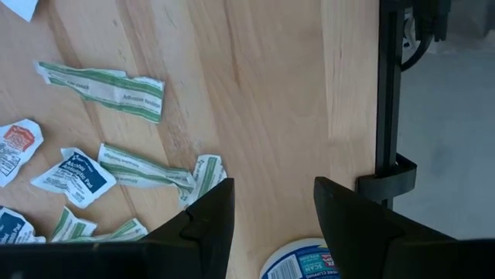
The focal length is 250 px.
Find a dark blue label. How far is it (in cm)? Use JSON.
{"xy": [78, 165], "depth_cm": 20.1}
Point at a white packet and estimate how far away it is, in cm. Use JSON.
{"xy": [21, 139], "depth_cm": 18.9}
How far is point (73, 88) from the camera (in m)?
0.18
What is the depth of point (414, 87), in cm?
21.5
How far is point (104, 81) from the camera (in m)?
0.18
